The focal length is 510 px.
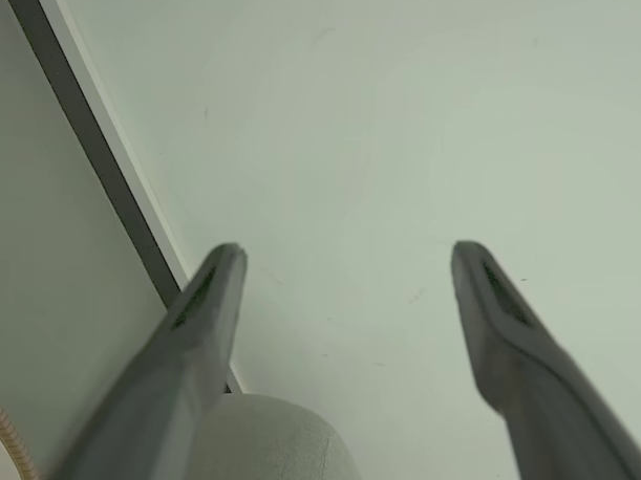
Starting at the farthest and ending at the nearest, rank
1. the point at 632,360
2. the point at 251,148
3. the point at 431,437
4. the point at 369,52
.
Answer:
the point at 431,437 > the point at 632,360 > the point at 251,148 > the point at 369,52

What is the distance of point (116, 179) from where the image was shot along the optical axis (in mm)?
760

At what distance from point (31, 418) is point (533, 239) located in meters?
0.69

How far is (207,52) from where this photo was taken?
62.9cm

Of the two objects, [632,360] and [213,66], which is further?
[632,360]

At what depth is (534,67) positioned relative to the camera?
58.0cm

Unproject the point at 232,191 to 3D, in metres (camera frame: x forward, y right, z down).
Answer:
(0.751, -0.128, -0.072)

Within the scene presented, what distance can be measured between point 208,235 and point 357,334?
30.7cm

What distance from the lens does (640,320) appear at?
781 millimetres

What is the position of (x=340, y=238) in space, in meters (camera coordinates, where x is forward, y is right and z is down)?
(0.775, 0.031, -0.003)

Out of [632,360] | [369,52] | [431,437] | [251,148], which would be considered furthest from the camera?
[431,437]

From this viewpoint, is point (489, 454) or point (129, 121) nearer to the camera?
point (129, 121)

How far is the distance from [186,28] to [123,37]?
0.282 feet

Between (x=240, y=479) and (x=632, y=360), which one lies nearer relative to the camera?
(x=240, y=479)

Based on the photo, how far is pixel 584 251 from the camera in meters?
0.72

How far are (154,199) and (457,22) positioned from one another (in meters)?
0.50

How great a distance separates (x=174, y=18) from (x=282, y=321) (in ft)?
1.69

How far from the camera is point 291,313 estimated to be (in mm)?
887

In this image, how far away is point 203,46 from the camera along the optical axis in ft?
2.05

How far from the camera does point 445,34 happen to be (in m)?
0.57

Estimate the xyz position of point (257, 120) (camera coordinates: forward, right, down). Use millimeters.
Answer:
(674, -83, -160)

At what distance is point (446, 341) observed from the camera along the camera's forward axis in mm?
872

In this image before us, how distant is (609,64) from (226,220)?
55.0cm
